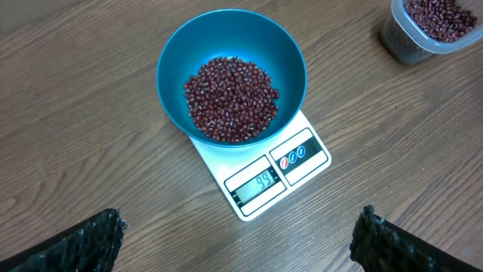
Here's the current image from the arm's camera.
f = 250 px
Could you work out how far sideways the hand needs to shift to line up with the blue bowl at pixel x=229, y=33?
left 17mm
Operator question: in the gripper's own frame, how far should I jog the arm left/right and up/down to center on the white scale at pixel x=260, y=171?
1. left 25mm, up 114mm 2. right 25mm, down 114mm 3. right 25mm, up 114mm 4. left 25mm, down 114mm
2. right 25mm, down 114mm
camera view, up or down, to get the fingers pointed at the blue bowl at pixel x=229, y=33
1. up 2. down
1. up
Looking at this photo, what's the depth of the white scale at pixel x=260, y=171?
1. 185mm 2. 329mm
2. 329mm
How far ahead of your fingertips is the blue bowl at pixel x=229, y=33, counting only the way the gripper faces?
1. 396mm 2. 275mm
2. 275mm
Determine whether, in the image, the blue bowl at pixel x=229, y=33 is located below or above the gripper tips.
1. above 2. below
1. above
